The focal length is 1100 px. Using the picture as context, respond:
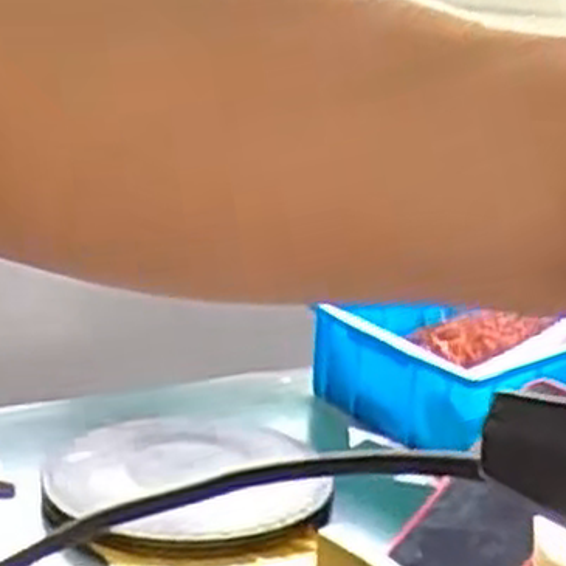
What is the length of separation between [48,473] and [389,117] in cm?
61.3

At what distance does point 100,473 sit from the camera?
0.775m

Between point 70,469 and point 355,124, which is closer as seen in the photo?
point 355,124

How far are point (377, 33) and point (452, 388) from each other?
0.645 m

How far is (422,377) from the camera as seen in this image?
2.729ft

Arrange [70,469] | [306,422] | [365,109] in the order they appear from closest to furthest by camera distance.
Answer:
[365,109] → [70,469] → [306,422]

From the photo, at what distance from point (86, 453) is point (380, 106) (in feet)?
2.084

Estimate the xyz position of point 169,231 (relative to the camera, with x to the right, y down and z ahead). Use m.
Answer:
(-0.023, -0.011, 0.232)

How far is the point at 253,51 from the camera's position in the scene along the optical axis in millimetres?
202

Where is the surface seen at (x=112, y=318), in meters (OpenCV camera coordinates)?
(-0.169, 0.034, 1.121)

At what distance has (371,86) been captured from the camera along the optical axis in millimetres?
196

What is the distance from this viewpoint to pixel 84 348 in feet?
3.766

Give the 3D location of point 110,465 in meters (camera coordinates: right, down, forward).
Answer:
(-0.117, 0.125, 0.780)

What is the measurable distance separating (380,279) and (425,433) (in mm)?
657

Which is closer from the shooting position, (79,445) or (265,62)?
(265,62)

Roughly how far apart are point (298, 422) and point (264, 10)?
72.7cm

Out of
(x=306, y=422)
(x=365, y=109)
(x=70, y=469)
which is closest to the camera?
(x=365, y=109)

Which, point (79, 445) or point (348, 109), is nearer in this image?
point (348, 109)

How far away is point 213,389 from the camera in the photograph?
95.3 cm

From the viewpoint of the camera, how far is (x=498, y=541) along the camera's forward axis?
63.8 centimetres

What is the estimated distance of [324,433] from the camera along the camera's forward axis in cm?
90.1

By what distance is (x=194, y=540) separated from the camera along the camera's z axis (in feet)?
2.246
